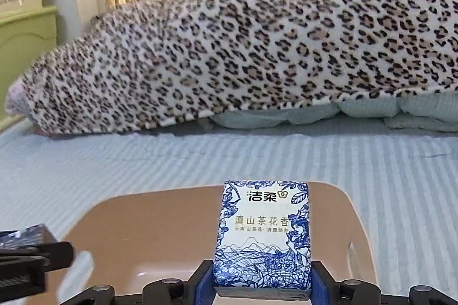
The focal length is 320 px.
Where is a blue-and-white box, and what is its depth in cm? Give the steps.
Pixel: (263, 233)
Opposite edges: (217, 238), (309, 240)
Size in the image = sqrt((309 - 217)**2 + (240 - 238)**2) = 92 px
Real size ~ 3.9 cm
Depth = focal length * real size / size in the image = 320 * 3.9 / 92 = 13.6 cm
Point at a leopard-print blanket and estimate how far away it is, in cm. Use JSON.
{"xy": [270, 31], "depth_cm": 58.3}
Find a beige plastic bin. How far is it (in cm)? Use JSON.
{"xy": [137, 245], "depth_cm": 38.1}
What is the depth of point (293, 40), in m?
0.58
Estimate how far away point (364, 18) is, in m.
0.54
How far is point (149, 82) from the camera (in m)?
0.68
